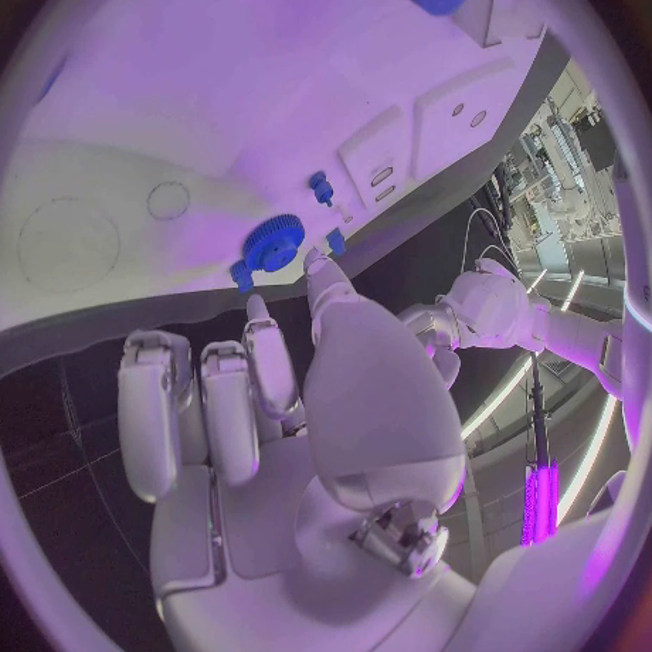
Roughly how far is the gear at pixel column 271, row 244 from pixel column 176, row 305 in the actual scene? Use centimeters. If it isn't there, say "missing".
11.9
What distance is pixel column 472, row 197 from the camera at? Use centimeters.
53.1
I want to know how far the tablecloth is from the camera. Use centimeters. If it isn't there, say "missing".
missing
